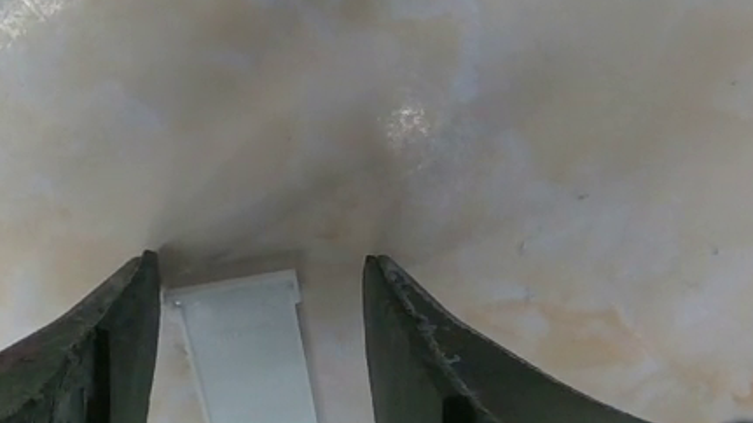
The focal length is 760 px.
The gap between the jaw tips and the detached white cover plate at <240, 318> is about 1.4 centimetres.
